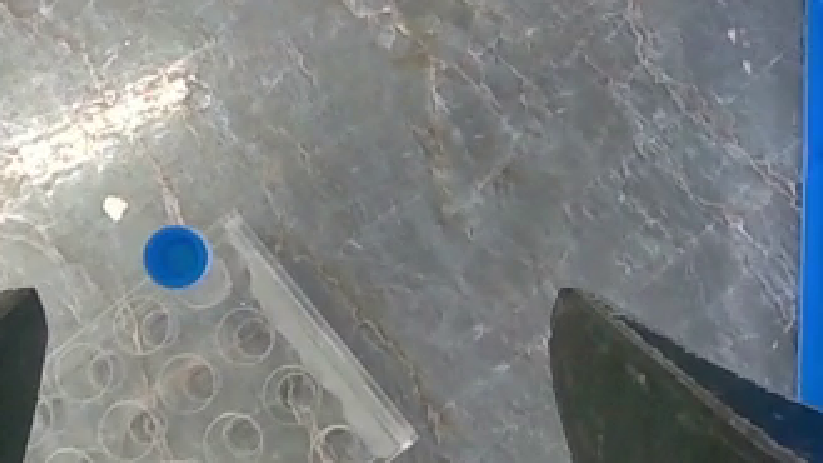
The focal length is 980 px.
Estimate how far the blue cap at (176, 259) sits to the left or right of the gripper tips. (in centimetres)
Left 2.5 cm

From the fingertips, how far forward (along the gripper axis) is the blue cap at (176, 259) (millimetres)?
Approximately 40 mm

